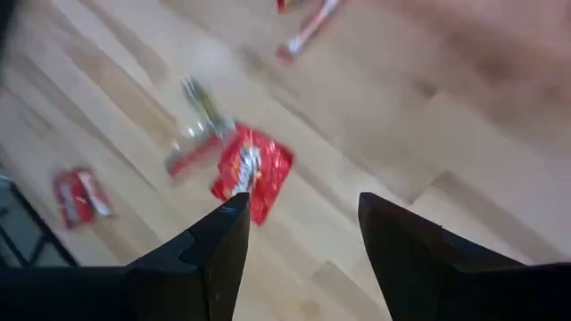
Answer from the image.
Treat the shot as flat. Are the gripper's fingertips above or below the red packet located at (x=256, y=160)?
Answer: below
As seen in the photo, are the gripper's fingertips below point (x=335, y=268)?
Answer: no
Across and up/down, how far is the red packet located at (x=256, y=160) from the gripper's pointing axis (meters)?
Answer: 0.039 m to the left; 0.047 m down
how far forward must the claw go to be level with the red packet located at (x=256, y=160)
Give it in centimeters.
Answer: 17.5 cm
